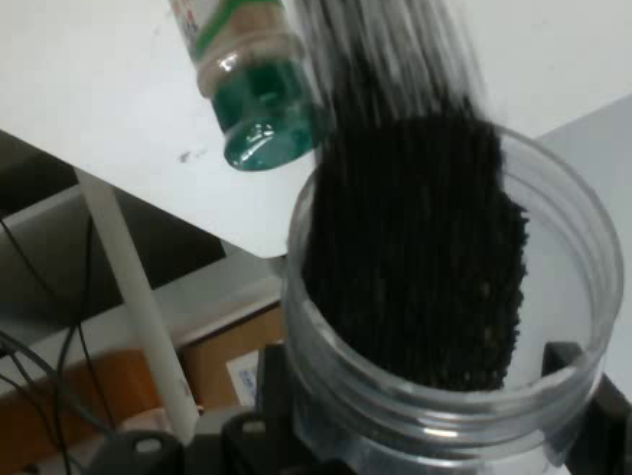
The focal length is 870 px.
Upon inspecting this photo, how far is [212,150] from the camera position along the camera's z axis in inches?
20.53

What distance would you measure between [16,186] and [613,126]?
1.068 metres

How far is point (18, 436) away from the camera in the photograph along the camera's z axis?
1.191 meters

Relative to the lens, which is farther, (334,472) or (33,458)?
(33,458)

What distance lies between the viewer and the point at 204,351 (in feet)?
4.275

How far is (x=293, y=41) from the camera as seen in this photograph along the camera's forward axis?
0.951 ft

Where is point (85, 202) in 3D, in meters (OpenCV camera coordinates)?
(-0.339, -0.051, 1.283)

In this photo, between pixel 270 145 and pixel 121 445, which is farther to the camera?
pixel 270 145

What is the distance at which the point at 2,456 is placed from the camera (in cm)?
119.5

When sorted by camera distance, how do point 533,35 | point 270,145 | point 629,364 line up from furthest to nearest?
point 629,364
point 533,35
point 270,145

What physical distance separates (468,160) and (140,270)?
0.994 metres

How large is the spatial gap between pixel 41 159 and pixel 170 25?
1222 mm

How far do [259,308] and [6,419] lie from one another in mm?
385

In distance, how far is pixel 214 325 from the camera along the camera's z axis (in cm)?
126.5

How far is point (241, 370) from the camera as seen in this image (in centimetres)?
128.7

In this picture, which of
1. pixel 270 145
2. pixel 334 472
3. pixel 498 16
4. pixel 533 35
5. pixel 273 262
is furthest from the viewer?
pixel 273 262

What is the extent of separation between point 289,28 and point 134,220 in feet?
3.499

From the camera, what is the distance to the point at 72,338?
118.8 cm

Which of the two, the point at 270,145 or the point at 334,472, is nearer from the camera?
the point at 334,472

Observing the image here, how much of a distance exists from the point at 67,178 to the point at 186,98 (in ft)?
4.054

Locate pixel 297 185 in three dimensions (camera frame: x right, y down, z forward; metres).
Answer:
(-0.013, -0.038, 0.632)

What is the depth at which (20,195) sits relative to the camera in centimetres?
160.8

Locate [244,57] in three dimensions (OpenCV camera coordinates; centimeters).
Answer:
(-2.3, -5.7, 28.0)
